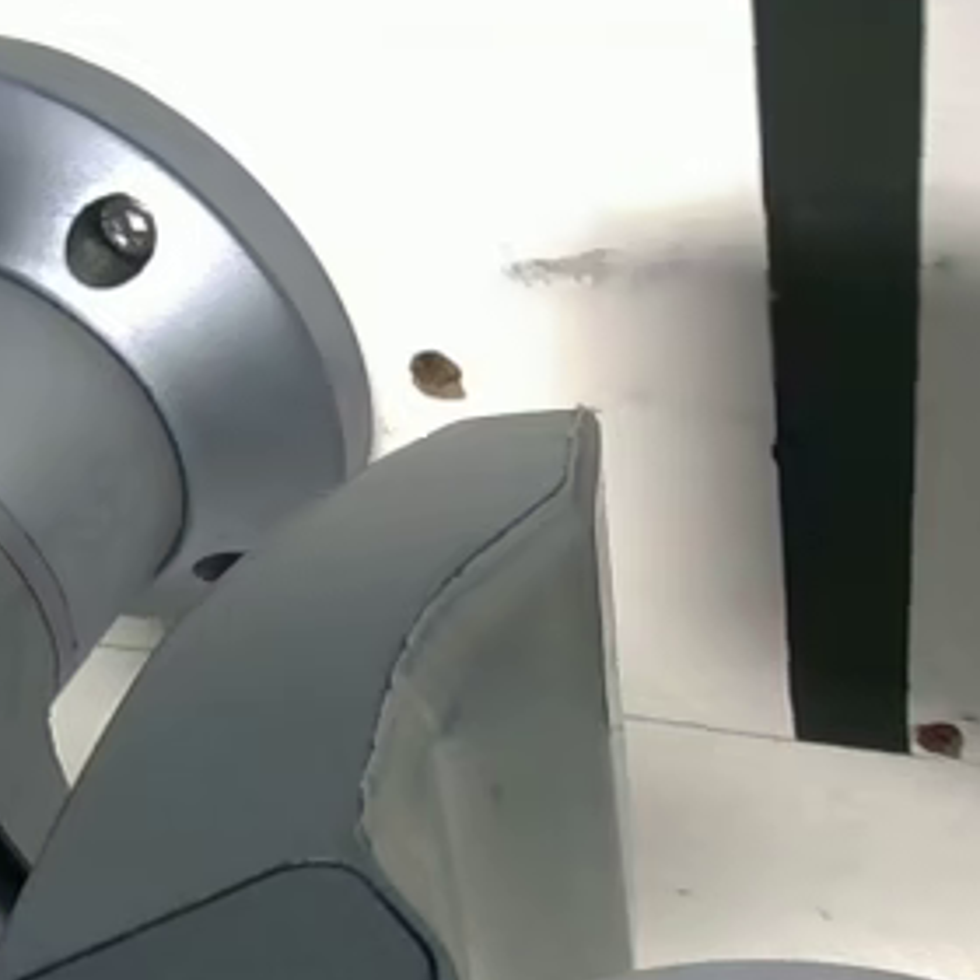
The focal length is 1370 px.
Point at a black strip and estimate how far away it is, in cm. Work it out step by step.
Pixel: (838, 271)
Edges: (768, 273), (918, 273)
Span in pixels = 918 − 768 = 150 px
Physical span ≈ 2.0 cm
Depth = focal length × physical span ÷ span in pixels = 1370 × 2.0 ÷ 150 = 18.3 cm
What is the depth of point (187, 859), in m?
0.08
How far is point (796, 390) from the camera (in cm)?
19.4
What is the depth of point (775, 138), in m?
0.17
